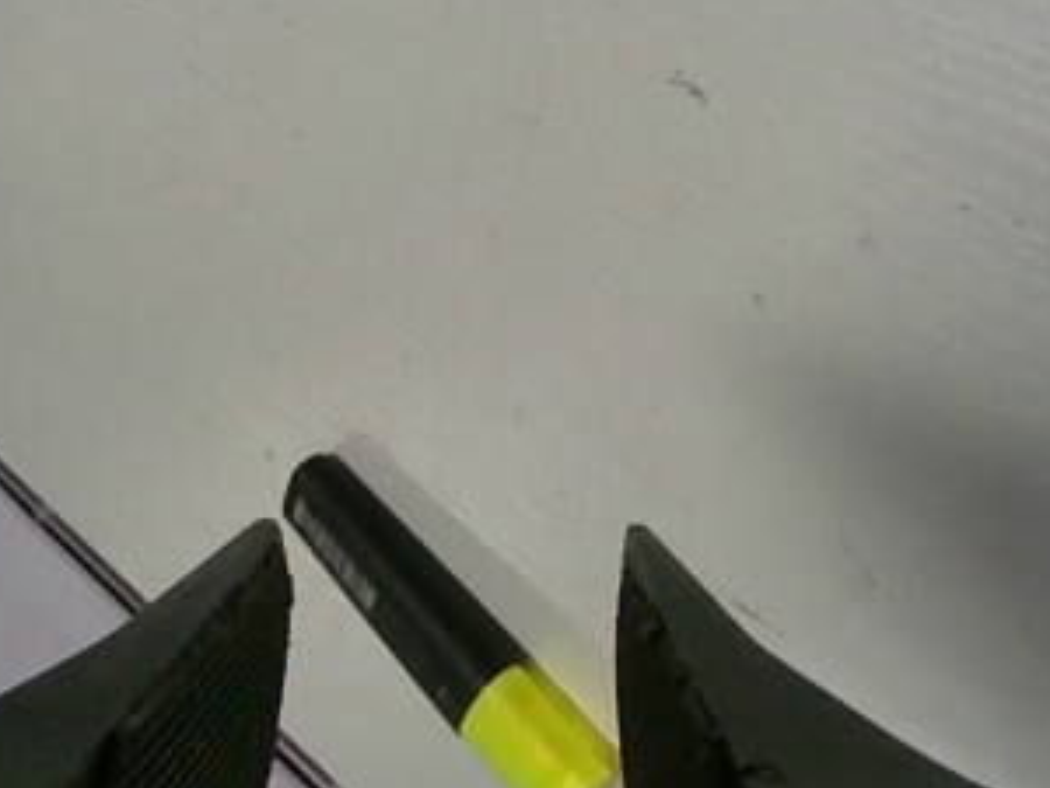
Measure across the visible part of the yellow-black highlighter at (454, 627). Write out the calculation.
Physical size ≈ 2.5 cm
Edges: (407, 671), (482, 602)
Apparent size = √((482 − 407)² + (671 − 602)²) = 102 px
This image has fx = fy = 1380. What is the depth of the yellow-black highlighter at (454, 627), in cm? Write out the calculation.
Depth = focal length × physical size ÷ apparent size = 1380 × 2.5 ÷ 102 = 33.8 cm
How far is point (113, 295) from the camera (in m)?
0.390
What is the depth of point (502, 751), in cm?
30.8
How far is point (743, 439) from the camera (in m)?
0.246
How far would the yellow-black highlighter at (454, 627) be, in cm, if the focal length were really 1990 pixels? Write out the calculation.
Depth = focal length × physical size ÷ apparent size = 1990 × 2.5 ÷ 102 = 48.8 cm
